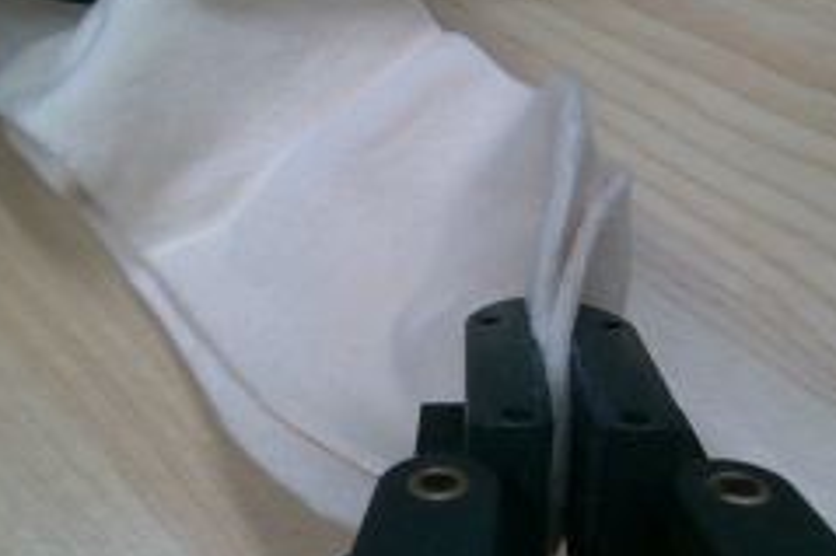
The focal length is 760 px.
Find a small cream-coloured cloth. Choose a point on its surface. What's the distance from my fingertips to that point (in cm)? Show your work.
Where the fingertips would meet: pixel (541, 383), depth ≈ 11.2 cm
Small cream-coloured cloth: pixel (337, 190), depth ≈ 15.2 cm
Forward = object depth - fingertip depth = 15.2 - 11.2 = 4.0 cm
Right of the fingertips ≈ -3.8 cm
Down from the fingertips ≈ -3.6 cm
Distance = √(forward² + right² + down²) = √(4.0² + (-3.8)² + (-3.6)²) = 6.6 cm
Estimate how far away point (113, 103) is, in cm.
14.2
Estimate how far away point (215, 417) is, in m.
0.14
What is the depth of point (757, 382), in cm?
13.4
